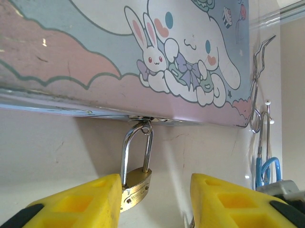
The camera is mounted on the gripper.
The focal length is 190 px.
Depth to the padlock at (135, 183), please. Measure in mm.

135

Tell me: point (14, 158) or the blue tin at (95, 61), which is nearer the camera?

blue tin at (95, 61)

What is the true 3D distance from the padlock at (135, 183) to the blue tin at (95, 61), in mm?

100

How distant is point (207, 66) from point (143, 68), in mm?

51

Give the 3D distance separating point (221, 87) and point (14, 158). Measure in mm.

130

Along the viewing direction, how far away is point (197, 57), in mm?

103

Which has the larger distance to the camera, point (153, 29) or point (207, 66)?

point (207, 66)

